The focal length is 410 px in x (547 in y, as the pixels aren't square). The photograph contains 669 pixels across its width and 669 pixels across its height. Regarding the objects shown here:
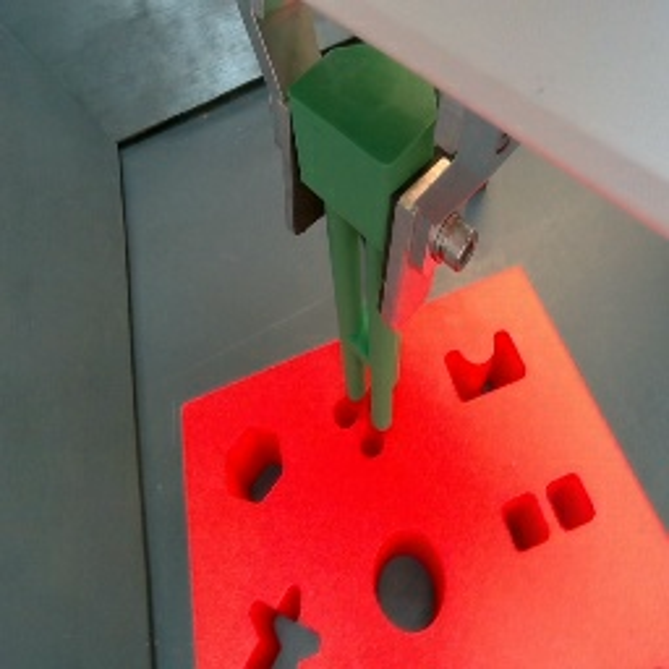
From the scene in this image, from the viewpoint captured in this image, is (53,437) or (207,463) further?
(53,437)

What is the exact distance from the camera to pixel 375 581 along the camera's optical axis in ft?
0.684

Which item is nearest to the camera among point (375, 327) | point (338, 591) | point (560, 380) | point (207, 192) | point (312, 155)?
point (312, 155)

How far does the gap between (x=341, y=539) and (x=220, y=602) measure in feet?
0.215

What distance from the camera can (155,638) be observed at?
0.249 meters

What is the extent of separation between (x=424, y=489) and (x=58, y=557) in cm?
20.8

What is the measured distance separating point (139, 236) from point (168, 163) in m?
0.080

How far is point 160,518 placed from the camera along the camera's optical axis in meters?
0.280

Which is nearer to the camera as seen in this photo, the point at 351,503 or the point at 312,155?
the point at 312,155

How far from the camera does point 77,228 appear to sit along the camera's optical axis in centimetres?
35.5

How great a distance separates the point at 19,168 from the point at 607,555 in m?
0.462

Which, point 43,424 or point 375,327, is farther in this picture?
point 43,424

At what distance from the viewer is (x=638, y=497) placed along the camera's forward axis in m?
0.202

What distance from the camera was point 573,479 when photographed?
212 millimetres

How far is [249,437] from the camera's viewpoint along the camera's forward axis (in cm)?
25.0

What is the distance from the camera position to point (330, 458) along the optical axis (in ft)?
0.757

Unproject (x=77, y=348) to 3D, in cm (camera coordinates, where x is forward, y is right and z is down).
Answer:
(30.1, -18.5, 0.6)

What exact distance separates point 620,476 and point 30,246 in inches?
16.15

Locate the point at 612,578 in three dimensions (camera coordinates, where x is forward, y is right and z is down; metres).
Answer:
(0.189, 0.134, 0.085)

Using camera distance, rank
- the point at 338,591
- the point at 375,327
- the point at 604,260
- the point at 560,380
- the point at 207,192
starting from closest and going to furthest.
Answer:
1. the point at 375,327
2. the point at 338,591
3. the point at 560,380
4. the point at 604,260
5. the point at 207,192

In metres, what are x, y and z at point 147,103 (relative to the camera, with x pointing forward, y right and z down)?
(0.451, -0.199, -0.195)

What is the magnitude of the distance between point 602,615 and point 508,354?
11.1 cm

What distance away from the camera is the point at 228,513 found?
225 mm
